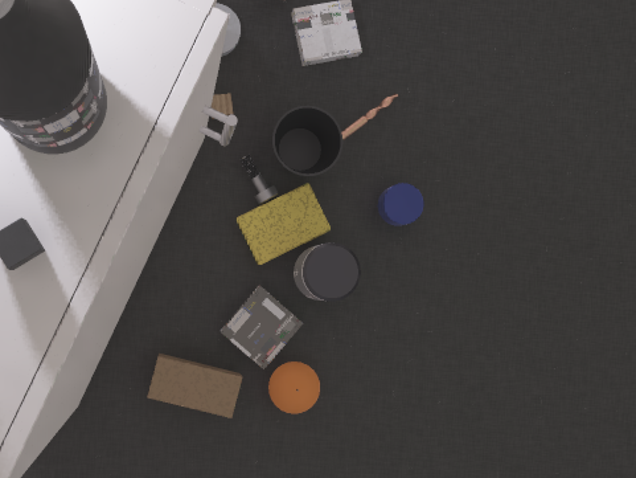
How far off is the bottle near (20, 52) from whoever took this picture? It's roughly 52 cm from the lens.
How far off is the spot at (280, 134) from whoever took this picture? It's roughly 140 cm from the lens.
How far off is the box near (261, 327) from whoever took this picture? It's roughly 138 cm from the lens.
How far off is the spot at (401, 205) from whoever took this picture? It's roughly 140 cm from the lens.
